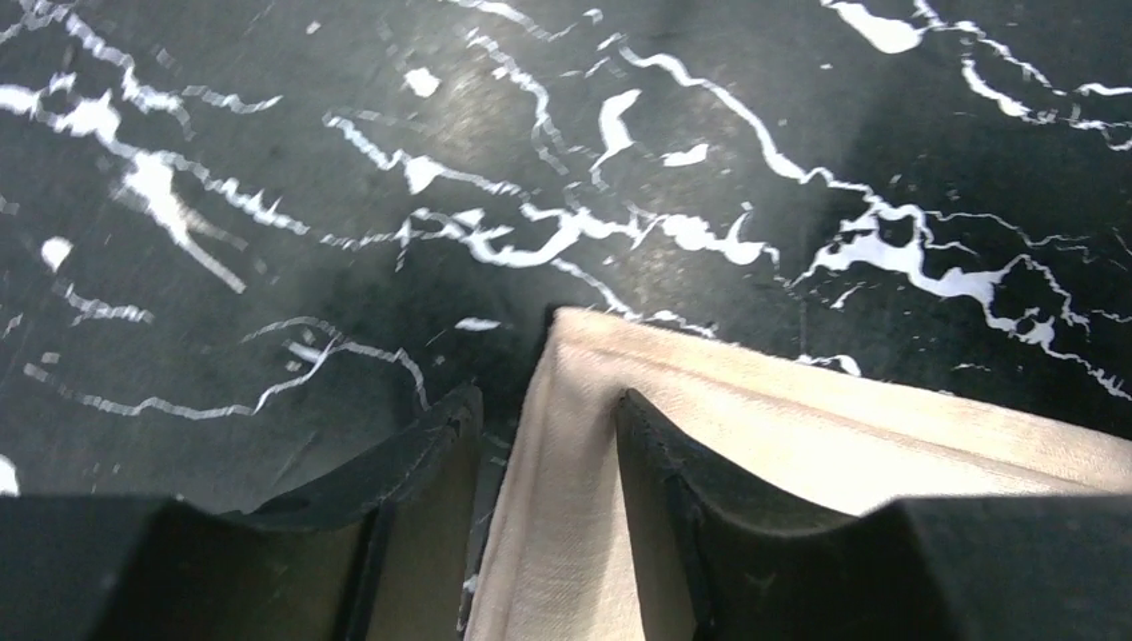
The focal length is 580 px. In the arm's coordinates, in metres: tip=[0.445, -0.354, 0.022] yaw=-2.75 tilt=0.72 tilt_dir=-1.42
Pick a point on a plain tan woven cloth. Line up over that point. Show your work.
Plain tan woven cloth: at (859, 441)
Where the gripper would land: (544, 390)
Gap right in the image ≈ 0.091 m
Gap up in the image ≈ -0.018 m
Image right, in the arm's axes = (cos(yaw), sin(yaw)) = (cos(-2.75), sin(-2.75)) = (-0.924, -0.382)
Image up, in the arm's axes = (-sin(yaw), cos(yaw)) = (0.382, -0.924)
Move = gap right * image right + gap up * image up = 0.091 * (-0.924, -0.382) + (-0.018) * (0.382, -0.924) = (-0.091, -0.018) m
New position = tip + move = (0.445, -0.354) + (-0.091, -0.018) = (0.354, -0.372) m
Length of the move = sqrt((-0.091)^2 + (-0.018)^2) = 0.093 m
Lined up before moving (within 0.02 m)? 0.093 >= 0.02, so no
